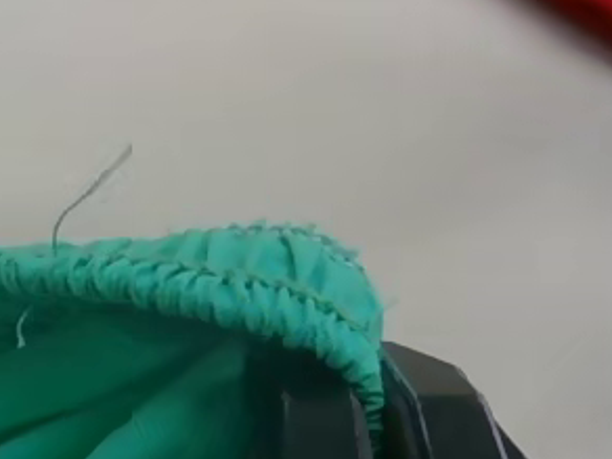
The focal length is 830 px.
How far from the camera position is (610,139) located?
0.911 feet

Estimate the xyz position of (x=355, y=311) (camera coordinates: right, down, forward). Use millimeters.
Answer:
(5, 8, 80)

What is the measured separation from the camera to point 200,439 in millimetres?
89

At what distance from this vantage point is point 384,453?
0.072 m

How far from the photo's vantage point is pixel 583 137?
27.5cm

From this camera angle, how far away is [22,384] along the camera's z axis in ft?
0.338

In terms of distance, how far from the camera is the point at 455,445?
6.8cm

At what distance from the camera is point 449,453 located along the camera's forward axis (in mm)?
67

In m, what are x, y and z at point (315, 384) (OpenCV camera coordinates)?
(0.001, 0.014, 0.073)

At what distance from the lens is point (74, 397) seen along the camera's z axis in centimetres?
10.1

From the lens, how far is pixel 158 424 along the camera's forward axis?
0.298ft

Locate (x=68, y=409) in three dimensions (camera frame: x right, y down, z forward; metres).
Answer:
(-0.030, 0.023, 0.102)
